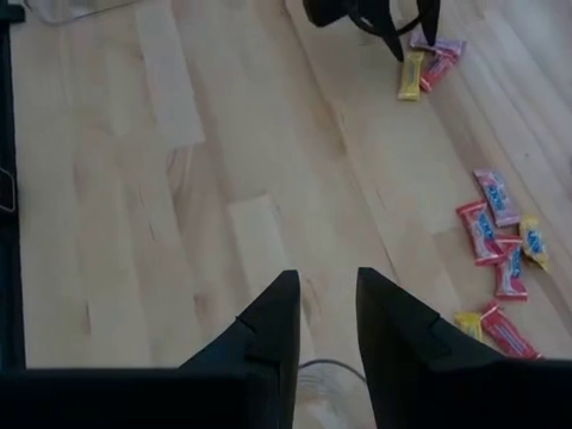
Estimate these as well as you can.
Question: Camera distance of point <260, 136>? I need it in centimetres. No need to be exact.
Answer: 41 cm

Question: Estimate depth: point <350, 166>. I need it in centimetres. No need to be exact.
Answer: 40 cm

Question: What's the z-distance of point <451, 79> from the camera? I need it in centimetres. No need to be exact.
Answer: 44 cm

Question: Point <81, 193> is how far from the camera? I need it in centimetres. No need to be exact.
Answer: 39 cm

